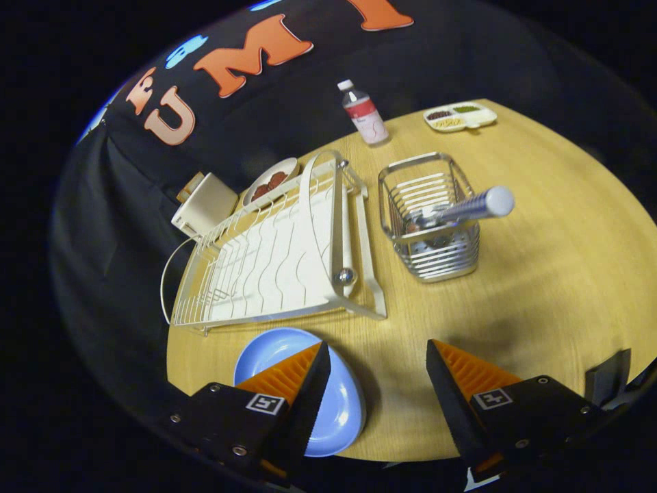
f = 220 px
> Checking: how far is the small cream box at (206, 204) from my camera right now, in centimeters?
56.9 cm
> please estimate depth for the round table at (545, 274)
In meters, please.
0.128 m
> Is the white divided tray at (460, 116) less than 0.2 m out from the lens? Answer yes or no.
no
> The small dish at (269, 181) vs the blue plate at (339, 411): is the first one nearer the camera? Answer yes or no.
no
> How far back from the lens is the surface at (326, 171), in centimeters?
32.5 cm
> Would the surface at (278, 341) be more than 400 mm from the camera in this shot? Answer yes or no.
no
